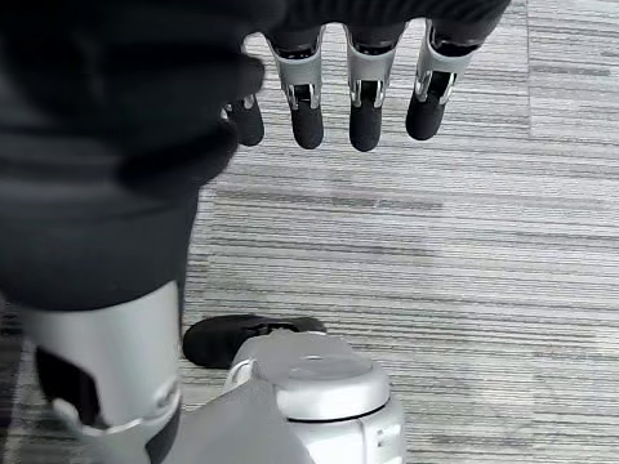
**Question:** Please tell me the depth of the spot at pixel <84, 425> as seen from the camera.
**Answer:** About 3.4 inches

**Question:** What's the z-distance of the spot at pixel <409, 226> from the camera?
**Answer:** About 22.2 inches

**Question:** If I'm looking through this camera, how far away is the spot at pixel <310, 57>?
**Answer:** About 5.6 inches

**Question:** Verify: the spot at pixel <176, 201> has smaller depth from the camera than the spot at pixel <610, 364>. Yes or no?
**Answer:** Yes

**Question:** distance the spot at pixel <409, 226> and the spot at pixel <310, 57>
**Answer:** About 17.5 inches

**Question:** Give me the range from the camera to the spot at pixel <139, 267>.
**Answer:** About 2.8 inches

